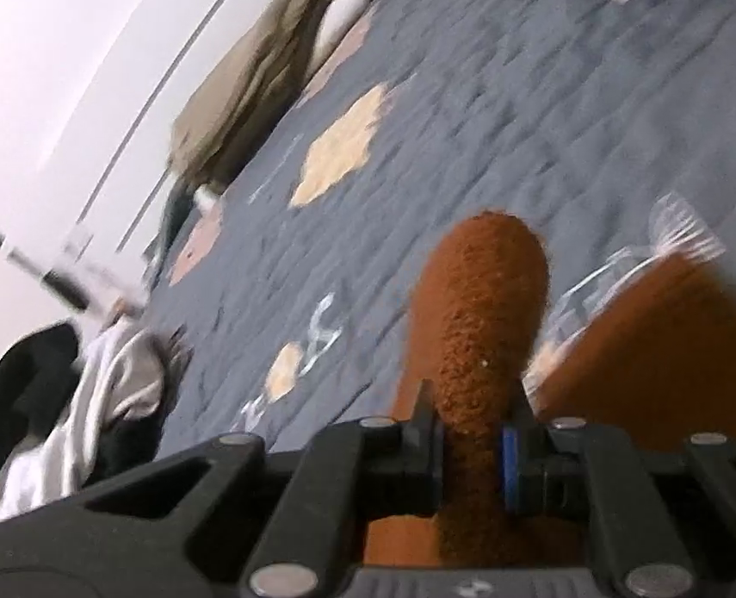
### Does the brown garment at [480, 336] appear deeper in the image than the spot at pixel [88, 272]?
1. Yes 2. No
2. No

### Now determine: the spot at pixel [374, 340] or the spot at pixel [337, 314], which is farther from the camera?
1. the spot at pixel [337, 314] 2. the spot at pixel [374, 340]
1. the spot at pixel [337, 314]

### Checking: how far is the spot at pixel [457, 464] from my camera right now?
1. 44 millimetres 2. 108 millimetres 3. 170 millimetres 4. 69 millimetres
2. 108 millimetres

